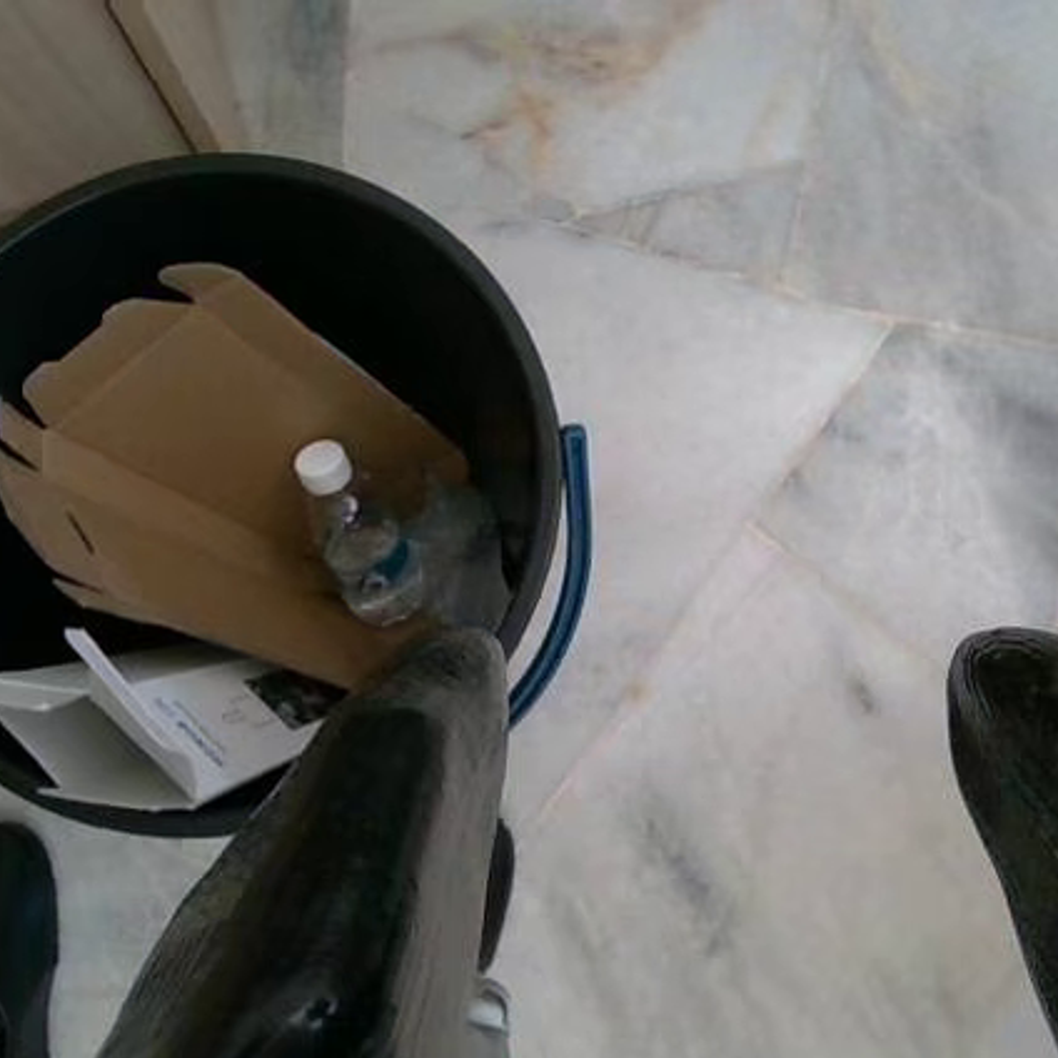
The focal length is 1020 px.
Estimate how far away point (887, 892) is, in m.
0.710
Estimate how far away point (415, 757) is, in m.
0.069
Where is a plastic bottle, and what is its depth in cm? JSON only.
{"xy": [363, 542], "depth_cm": 58.6}
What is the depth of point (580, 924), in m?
0.686
